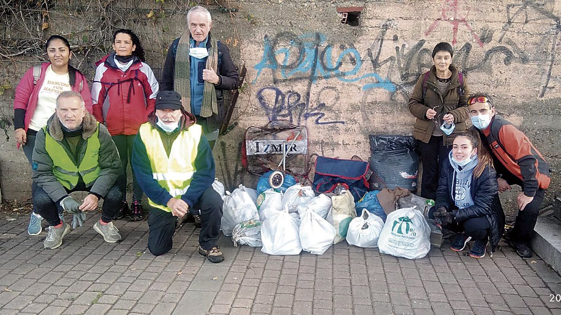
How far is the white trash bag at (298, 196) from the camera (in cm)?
494.5
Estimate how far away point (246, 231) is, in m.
4.53
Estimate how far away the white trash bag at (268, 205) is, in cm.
491.0
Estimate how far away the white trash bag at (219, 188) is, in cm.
519.5
